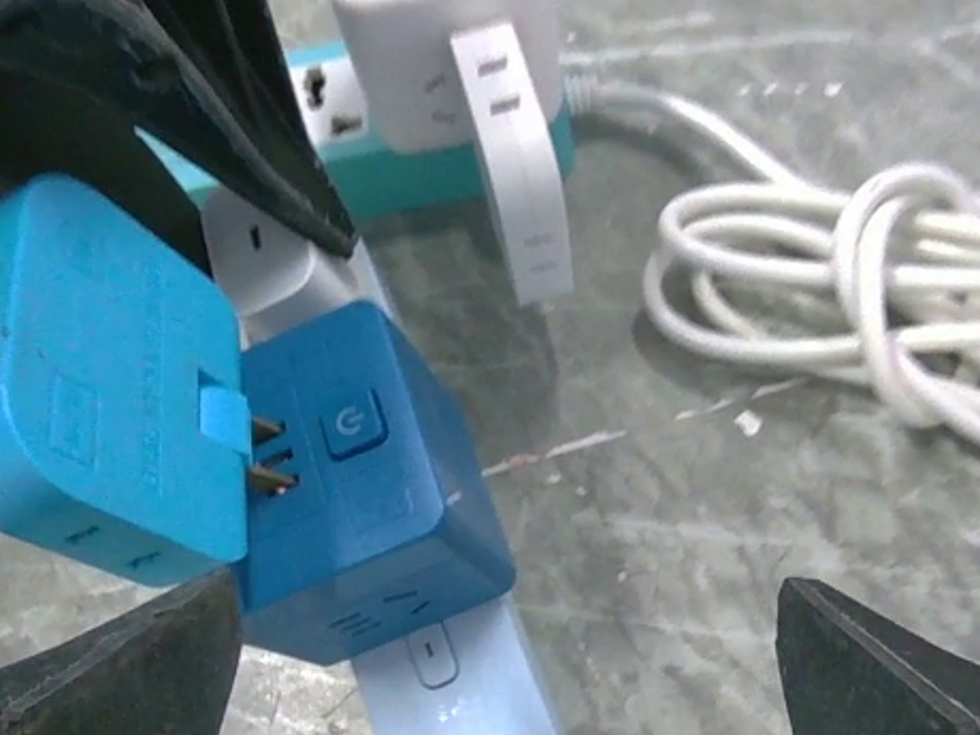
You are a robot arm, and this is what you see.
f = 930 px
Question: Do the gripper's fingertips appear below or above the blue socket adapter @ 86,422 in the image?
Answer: below

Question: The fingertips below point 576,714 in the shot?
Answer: no

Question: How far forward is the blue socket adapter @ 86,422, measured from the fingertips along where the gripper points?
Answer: ~1.9 cm

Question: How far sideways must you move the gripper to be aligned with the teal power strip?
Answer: 4.7 cm to the left

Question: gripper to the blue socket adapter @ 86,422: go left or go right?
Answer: left

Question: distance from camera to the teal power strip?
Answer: ~30.5 cm

